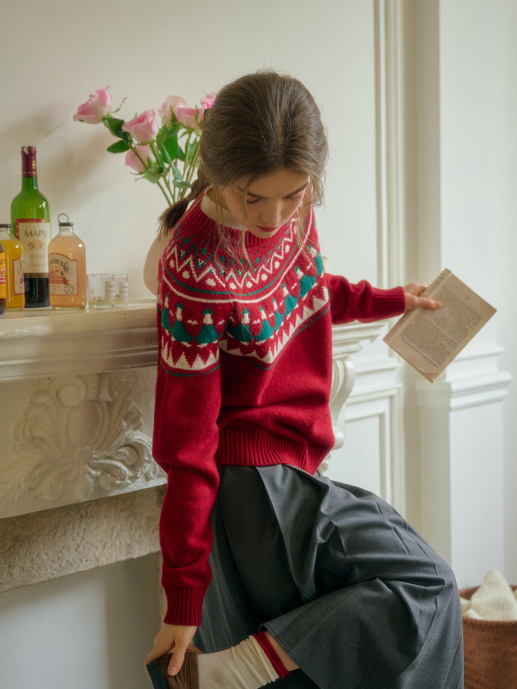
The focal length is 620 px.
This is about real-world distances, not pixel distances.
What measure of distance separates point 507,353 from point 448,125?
0.93 meters

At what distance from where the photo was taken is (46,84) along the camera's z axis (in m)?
1.32

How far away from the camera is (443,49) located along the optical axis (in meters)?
2.02

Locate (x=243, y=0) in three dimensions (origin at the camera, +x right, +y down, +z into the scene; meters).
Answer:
(-0.04, -0.93, 1.67)

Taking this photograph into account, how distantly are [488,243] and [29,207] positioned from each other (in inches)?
62.9

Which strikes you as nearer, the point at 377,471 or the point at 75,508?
the point at 75,508

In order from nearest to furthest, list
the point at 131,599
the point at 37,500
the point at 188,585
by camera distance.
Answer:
the point at 188,585
the point at 37,500
the point at 131,599

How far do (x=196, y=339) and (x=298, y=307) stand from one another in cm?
27

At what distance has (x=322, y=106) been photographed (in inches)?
73.6

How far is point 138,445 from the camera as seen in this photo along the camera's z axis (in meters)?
1.28

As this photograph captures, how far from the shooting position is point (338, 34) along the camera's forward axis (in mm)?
1900

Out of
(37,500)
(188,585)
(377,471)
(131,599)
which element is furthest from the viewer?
(377,471)

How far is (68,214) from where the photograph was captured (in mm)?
1379

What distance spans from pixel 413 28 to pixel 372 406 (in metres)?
1.28

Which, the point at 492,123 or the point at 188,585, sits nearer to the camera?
the point at 188,585

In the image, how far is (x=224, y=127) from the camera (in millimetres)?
903

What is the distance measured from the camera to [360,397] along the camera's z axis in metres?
2.02

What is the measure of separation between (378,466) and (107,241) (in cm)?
123

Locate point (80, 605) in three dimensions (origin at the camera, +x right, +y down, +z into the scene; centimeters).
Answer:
(-42, 61, 145)

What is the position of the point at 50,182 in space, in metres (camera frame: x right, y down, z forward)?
(-0.45, -0.35, 1.35)

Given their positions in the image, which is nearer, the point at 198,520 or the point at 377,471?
the point at 198,520

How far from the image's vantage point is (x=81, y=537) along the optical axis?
135 centimetres

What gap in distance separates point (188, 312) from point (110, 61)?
0.78m
